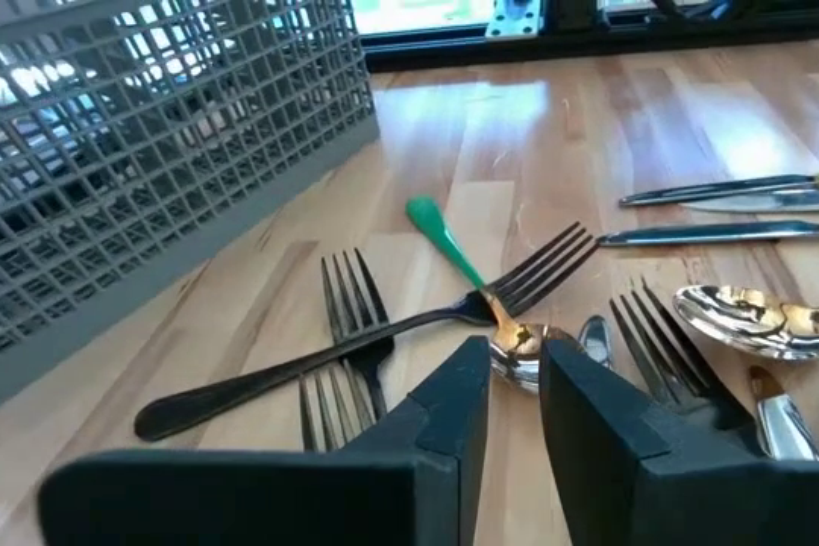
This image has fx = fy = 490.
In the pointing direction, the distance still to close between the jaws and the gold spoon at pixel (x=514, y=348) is 0.072 meters.
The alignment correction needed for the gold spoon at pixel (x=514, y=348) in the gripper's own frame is 0.007 meters to the right and 0.034 meters down.
